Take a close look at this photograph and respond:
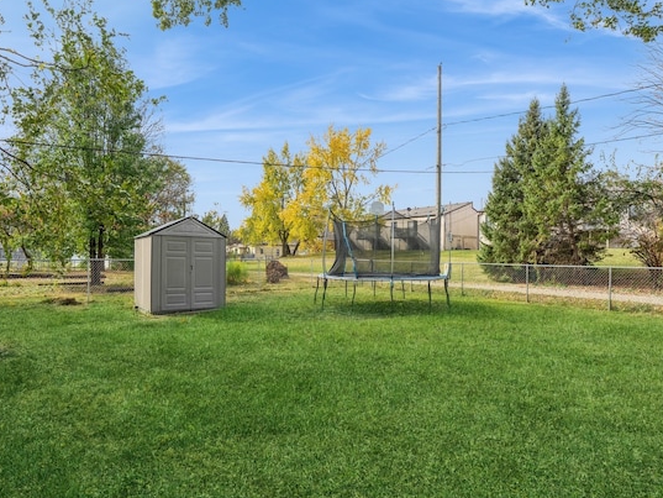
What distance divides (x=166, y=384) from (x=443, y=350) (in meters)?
3.09

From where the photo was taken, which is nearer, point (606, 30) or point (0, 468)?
point (0, 468)

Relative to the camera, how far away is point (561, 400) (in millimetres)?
3706

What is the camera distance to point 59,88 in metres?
4.90

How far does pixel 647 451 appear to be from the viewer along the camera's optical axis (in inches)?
110

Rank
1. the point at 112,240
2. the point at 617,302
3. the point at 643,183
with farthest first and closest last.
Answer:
the point at 112,240 > the point at 643,183 > the point at 617,302

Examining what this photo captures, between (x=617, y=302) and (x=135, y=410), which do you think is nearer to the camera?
(x=135, y=410)

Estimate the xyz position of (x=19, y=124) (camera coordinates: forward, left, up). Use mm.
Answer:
(4666, 3114, 1245)

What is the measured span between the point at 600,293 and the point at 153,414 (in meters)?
10.5

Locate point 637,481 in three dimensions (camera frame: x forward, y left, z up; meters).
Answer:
(2.44, -1.61, -1.22)

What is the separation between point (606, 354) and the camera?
5.36 meters

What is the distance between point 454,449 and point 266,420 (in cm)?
129

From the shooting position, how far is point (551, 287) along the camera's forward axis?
1220 centimetres

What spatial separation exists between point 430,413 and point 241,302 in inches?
307

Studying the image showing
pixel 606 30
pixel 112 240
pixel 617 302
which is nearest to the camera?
pixel 606 30

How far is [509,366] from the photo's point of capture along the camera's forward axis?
476 cm

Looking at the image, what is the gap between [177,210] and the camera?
26.3 m

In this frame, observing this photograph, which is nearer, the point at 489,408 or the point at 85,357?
the point at 489,408

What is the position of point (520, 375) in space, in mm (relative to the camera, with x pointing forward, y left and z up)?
(4441, -1809, -1205)

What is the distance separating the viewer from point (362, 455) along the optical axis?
2734 millimetres

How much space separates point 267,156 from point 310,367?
1143 inches

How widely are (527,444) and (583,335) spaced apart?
4195 millimetres

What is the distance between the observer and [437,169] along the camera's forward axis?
587 inches
